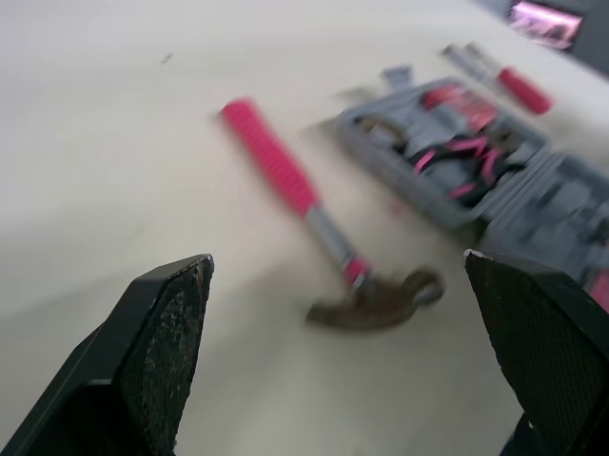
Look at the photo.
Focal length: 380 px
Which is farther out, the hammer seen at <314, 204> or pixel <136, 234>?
hammer seen at <314, 204>

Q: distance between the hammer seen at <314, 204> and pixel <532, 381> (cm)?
14.1

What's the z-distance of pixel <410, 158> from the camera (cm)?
25.3

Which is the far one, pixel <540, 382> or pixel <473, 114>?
pixel <473, 114>

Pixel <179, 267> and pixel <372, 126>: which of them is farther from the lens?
pixel <372, 126>

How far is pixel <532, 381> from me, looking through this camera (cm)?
7.4

